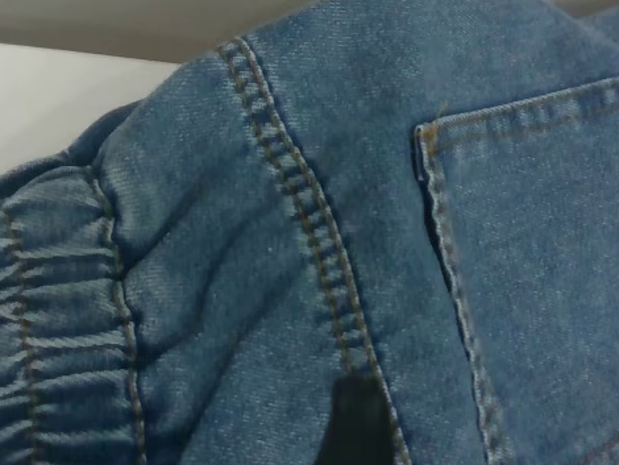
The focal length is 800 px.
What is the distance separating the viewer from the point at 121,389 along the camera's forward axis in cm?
20.2

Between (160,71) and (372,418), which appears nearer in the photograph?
(372,418)

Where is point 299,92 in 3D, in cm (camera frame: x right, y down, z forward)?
(-0.3, -4.0, 23.1)

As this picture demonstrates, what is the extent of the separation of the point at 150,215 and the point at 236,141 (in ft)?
0.102

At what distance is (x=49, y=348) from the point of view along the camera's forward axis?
0.201 meters

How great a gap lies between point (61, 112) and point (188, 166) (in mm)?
47

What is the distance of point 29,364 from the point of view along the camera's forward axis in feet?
0.653

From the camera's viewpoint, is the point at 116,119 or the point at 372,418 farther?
the point at 116,119

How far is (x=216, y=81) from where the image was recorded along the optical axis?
22.6 centimetres

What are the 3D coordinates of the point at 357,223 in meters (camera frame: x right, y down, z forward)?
(0.013, -0.003, 0.222)

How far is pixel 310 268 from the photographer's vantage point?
0.214 metres

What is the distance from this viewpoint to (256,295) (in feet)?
0.694

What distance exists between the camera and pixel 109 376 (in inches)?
7.99

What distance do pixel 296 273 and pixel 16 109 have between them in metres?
0.095

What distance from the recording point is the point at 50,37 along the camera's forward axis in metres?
0.281

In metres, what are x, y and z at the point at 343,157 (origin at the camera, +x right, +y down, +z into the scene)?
(0.009, -0.021, 0.228)

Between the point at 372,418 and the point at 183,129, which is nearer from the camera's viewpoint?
the point at 372,418

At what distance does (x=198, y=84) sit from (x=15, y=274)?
7.1cm

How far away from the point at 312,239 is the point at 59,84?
91 millimetres

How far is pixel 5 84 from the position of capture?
9.19 inches

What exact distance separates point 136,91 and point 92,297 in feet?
0.240
